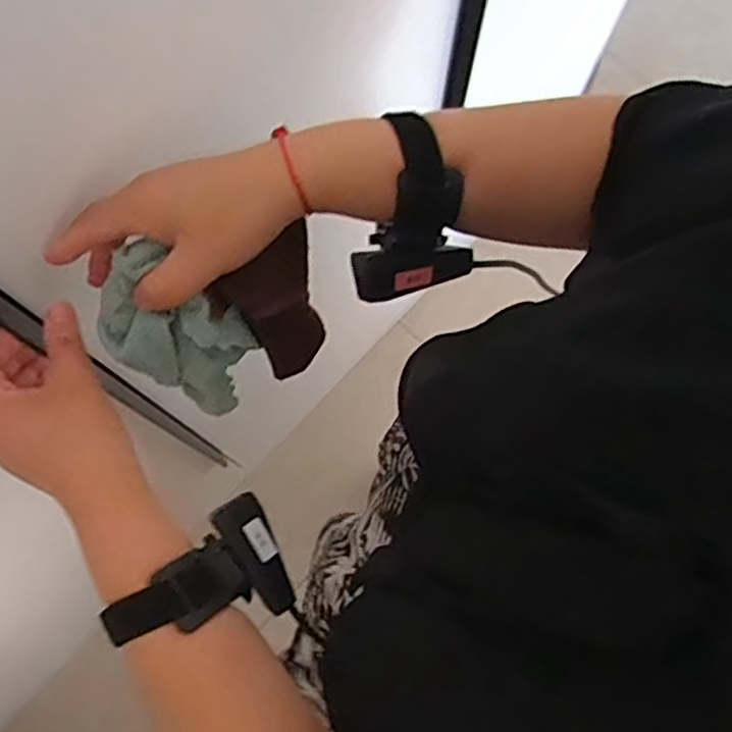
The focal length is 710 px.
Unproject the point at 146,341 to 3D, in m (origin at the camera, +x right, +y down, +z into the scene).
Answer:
(-0.127, -0.014, 0.414)

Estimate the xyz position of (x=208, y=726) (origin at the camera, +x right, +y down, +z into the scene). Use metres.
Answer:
(-0.076, 0.174, 0.345)

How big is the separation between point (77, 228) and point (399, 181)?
17.8 cm

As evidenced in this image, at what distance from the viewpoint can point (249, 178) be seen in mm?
368

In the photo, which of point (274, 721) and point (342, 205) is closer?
point (274, 721)

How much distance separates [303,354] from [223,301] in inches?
2.79

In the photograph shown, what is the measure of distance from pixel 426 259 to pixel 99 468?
22.2 cm

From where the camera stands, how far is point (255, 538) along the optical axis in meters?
0.417

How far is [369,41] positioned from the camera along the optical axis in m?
0.709

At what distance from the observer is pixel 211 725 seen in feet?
1.132

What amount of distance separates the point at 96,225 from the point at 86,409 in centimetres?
10.3

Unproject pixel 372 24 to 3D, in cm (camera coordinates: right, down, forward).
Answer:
(0.6, -33.2, 69.4)

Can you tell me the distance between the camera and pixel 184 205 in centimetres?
37.3

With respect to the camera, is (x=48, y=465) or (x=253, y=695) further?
(x=48, y=465)

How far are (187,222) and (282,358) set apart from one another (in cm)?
11.5

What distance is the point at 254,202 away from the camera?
0.371m

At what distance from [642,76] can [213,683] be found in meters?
1.816

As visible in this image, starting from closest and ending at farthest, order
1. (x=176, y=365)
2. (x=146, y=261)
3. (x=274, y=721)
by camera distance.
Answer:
1. (x=274, y=721)
2. (x=146, y=261)
3. (x=176, y=365)

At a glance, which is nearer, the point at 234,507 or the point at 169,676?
the point at 169,676

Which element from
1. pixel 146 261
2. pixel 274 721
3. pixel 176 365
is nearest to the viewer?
pixel 274 721

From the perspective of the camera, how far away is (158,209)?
0.374 m

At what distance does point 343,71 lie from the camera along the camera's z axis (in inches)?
29.71

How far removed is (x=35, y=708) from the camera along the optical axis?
1.287 m
